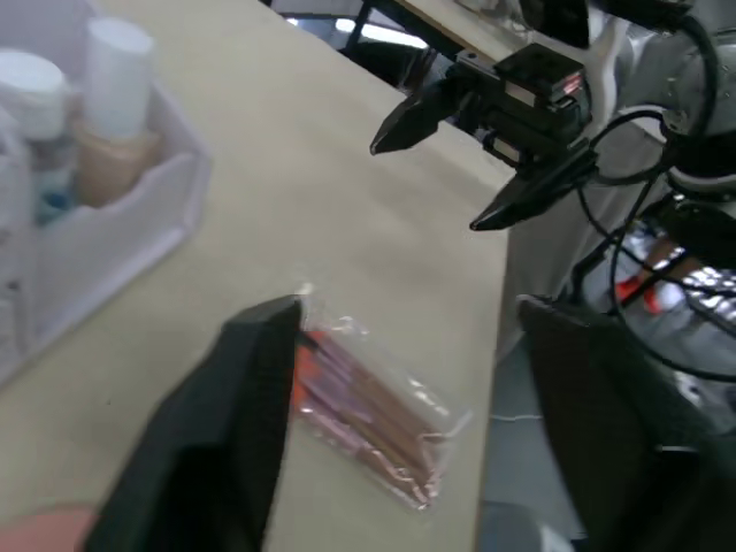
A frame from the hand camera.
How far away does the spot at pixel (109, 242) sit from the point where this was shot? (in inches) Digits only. 8.2
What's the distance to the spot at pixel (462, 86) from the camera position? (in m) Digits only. 0.278
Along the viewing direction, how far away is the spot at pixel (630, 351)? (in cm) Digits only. 6.9
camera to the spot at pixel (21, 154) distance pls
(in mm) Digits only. 126
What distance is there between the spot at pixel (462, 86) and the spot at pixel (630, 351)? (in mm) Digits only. 245
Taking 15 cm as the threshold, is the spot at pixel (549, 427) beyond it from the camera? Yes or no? No
